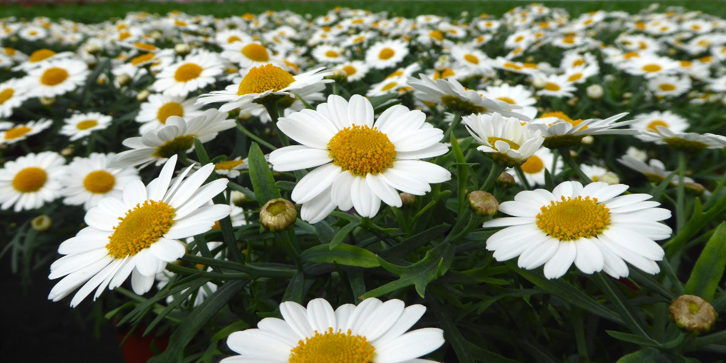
the large white daisy in foreground at (581, 229) max extent = 4 centimetres
